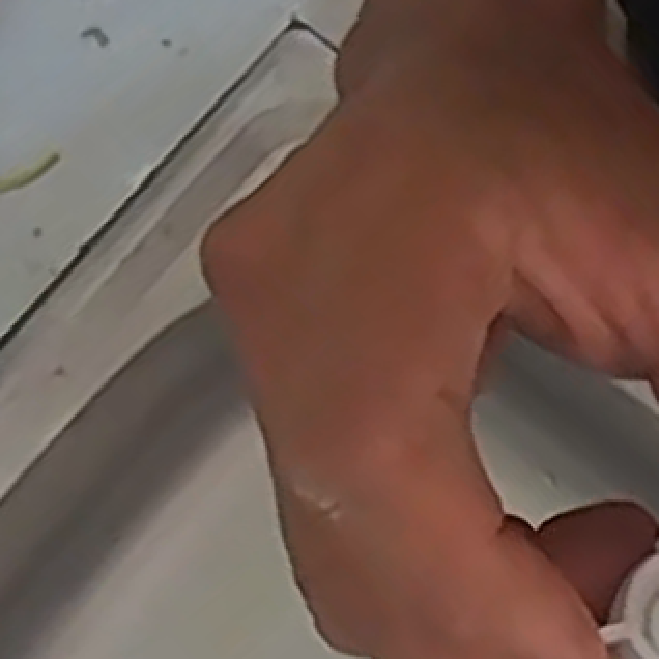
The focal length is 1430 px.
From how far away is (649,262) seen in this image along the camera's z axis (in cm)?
21.1

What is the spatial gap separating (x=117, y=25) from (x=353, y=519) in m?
0.45

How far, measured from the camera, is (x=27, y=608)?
1.979 feet

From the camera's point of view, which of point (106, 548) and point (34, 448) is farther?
point (106, 548)

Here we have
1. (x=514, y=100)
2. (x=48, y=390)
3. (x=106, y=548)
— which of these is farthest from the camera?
(x=106, y=548)

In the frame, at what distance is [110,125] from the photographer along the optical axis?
58.0cm

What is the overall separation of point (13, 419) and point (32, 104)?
128mm

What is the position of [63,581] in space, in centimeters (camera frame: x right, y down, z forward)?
(-11.2, 10.6, 60.8)

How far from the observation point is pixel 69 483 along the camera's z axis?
1.977ft

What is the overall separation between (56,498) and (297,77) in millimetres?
200

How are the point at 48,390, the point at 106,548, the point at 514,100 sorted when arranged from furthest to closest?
the point at 106,548, the point at 48,390, the point at 514,100

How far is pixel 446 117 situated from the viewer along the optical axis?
0.21m

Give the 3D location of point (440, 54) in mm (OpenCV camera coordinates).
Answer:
(18, -44, 228)

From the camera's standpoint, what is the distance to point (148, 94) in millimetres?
581

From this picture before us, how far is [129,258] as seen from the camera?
562 millimetres

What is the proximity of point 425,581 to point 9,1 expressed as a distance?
1.567ft

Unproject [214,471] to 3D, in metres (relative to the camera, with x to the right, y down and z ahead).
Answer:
(-0.050, 0.062, 0.622)

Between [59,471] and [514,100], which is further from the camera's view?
[59,471]

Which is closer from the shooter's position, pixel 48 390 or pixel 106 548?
pixel 48 390

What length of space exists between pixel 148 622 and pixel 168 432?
0.275 ft

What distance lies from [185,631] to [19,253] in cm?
17.9

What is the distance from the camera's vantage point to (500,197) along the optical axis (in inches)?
7.69

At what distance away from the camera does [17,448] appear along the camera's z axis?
1.818 ft
